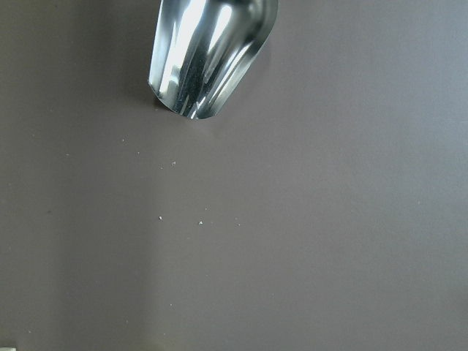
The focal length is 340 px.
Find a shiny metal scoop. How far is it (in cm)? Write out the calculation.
Location: (183, 82)
Edge pixels: (153, 47), (252, 62)
Size in pixels = sqrt((252 - 153)^2 + (62 - 47)^2) = 100 px
True size: about 9.0 cm
Distance = focal length * true size / size in pixels = 340 * 9.0 / 100 = 30.6 cm
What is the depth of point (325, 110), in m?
0.34
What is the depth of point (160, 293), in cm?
33.7
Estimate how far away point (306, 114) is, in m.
0.34
